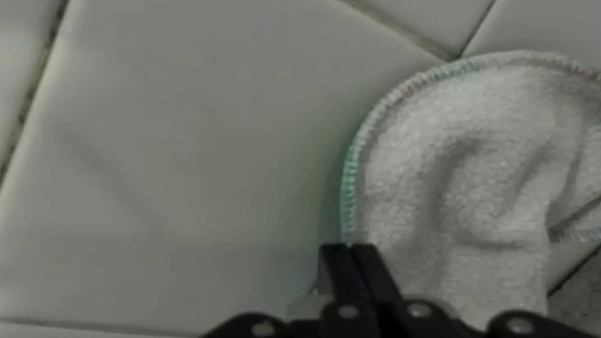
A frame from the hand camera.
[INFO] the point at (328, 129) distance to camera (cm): 18.0
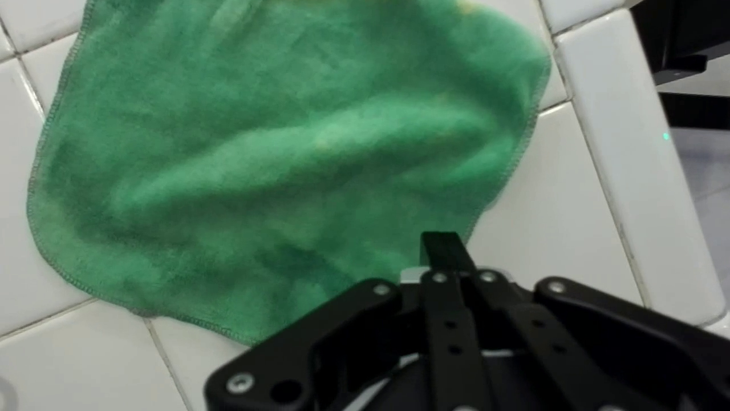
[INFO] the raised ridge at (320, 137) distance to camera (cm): 19.3
